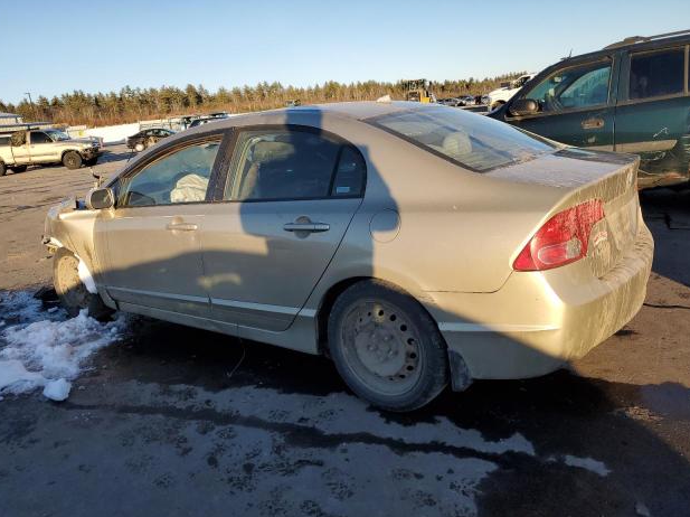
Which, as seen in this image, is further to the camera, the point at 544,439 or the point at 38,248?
the point at 38,248

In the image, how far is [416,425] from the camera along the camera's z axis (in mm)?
2887

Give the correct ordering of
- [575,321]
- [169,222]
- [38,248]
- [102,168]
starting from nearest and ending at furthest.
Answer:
[575,321] < [169,222] < [38,248] < [102,168]

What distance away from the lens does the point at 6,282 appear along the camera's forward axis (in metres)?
6.39

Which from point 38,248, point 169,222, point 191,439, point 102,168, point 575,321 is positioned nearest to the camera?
point 575,321

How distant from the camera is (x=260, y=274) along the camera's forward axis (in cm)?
328

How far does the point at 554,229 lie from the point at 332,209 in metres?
1.13

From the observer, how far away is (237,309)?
3.49m

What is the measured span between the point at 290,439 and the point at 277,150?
5.44 feet

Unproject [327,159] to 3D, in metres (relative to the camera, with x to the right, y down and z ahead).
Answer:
(-0.10, -0.56, 3.15)

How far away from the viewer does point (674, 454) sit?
2.46 m

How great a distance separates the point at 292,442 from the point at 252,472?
284 millimetres

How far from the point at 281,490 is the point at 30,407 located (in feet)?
6.36

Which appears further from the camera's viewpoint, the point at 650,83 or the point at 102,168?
the point at 102,168

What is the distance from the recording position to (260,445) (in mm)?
2850

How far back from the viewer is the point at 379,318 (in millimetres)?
2958

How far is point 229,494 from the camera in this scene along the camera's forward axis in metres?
2.50

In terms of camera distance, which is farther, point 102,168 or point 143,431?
point 102,168

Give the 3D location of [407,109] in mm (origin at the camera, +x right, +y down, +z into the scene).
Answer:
(403, -960, 3574)

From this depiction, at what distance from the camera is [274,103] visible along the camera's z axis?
66729 millimetres

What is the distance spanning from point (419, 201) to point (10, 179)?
24.0m

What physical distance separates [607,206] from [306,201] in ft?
5.18

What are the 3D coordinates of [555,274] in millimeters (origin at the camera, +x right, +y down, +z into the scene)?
(934, 72, 2466)
